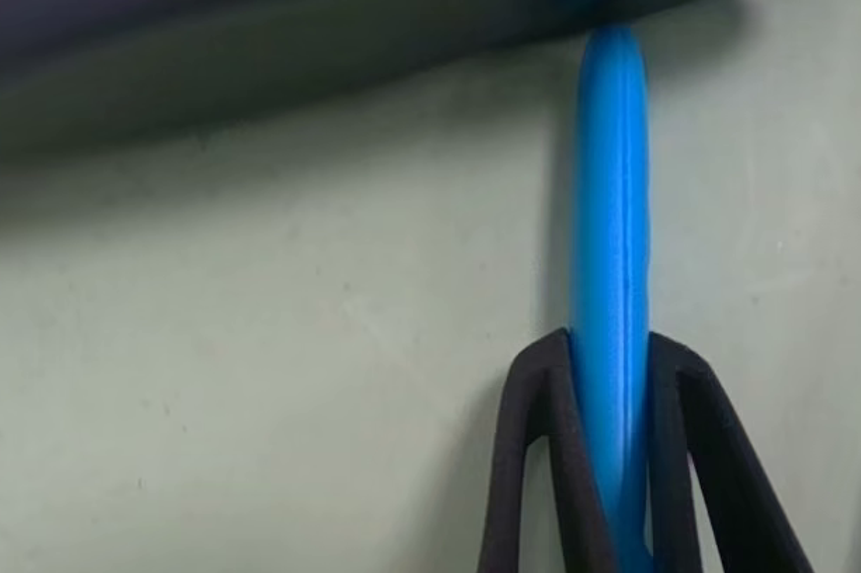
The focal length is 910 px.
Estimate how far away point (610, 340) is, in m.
0.119
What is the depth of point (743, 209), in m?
0.146
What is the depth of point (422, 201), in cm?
14.6
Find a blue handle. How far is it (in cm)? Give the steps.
Location: (611, 216)
Edge pixels: (572, 344), (648, 343)
Size in the image = √((648 - 572)² + (344 - 343)²) = 76 px
Physical size ≈ 1.0 cm
Depth = focal length · physical size / size in the image = 910 · 1.0 / 76 = 12.0 cm
